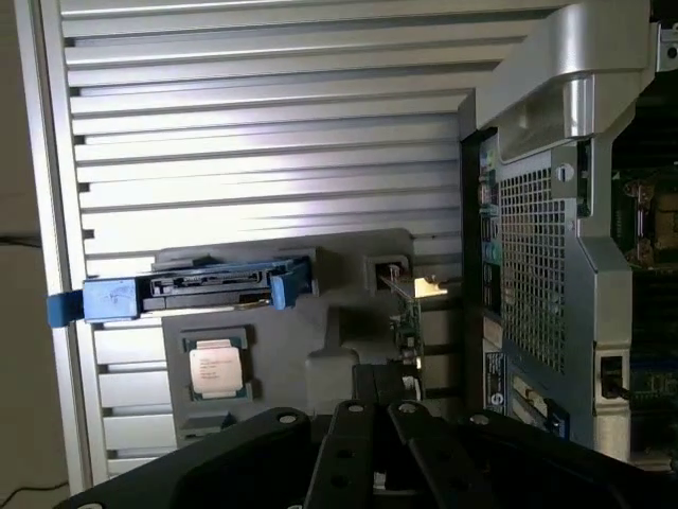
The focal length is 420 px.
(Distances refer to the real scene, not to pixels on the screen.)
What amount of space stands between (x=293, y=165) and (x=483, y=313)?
19.5 cm

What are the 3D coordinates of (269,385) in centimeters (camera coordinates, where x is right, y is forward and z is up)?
(-5.8, 35.3, -10.7)

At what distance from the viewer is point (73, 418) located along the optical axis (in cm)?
35.9

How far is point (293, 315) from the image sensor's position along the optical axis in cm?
34.9

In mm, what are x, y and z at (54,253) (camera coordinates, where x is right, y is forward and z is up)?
(-240, 349, 5)

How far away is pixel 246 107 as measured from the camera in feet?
1.120

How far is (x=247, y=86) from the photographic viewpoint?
34.0 cm

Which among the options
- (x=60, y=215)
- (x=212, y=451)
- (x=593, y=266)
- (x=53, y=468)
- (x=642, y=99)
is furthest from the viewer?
(x=53, y=468)

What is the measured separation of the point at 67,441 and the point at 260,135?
314 mm

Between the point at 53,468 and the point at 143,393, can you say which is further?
the point at 53,468

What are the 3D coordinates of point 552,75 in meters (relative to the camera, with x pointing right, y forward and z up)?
(0.097, 0.188, 0.083)

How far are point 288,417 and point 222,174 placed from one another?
0.278 m

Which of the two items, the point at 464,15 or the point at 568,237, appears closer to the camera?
the point at 568,237

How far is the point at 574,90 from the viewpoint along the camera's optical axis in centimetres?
18.7

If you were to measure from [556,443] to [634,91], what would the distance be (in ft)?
0.545

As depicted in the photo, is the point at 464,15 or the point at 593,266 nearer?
the point at 593,266

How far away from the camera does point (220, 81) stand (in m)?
0.339

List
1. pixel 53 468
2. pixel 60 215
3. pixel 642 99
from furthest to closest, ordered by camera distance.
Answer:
pixel 53 468
pixel 60 215
pixel 642 99

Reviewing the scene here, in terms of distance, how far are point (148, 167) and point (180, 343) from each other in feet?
0.487

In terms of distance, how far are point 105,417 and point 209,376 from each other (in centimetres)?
11.3

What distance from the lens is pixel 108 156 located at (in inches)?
13.60

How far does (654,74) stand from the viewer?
0.596 ft

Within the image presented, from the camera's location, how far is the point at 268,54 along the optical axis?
33.7cm
